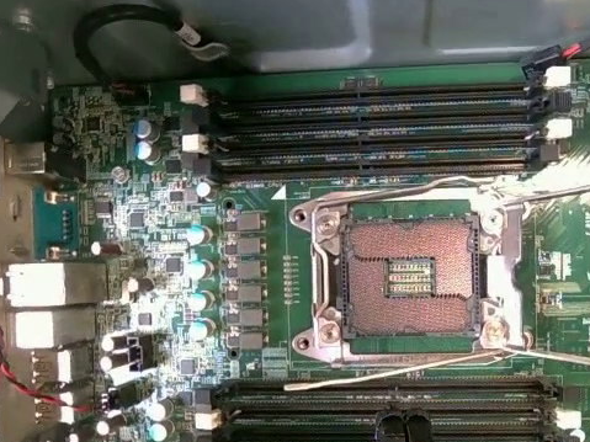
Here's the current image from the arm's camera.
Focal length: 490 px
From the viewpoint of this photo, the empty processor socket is 210 mm away.
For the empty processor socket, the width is 58 mm.
